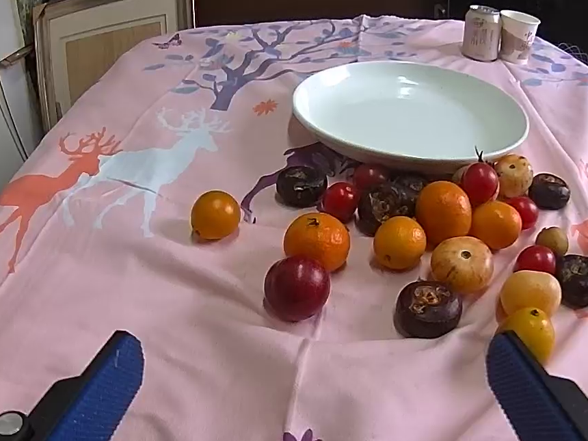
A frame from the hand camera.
Prompt: For a robot that picked up the paper cup at (519,29), which way would it carry it to reach the round orange-yellow fruit at (401,238), left or right in the frame?
Response: Left

Prompt: From what you can see on screen, is the dark purple fruit at (428,310) up or down from the dark chestnut at (550,192)?
Response: Down

Prompt: Do you think the round orange-yellow fruit at (401,238) is narrow enough for the gripper fingers if they open to 0.61 in? Write 1 for yes and 0 for no.
Response: 0

